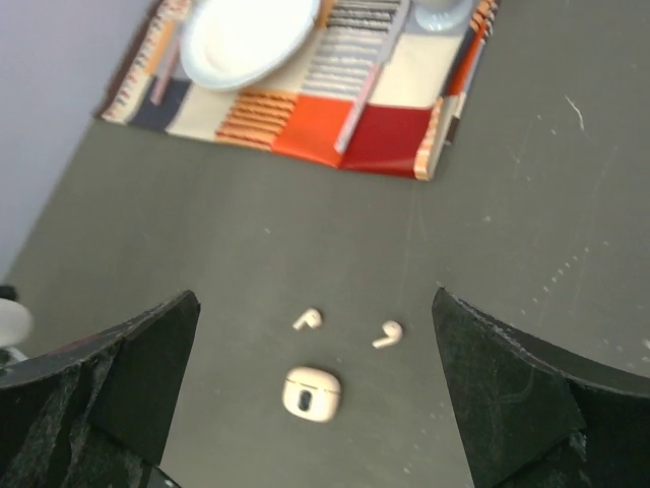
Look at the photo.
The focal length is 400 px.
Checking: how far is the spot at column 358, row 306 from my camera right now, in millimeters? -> Estimated at 401 millimeters.
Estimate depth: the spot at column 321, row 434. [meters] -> 0.38 meters from the camera.
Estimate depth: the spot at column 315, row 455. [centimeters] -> It's roughly 37 centimeters from the lens.
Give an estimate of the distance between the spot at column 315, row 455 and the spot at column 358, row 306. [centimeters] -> I'd say 15 centimeters.
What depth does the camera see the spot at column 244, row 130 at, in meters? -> That's 0.51 meters.
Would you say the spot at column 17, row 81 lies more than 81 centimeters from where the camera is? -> No
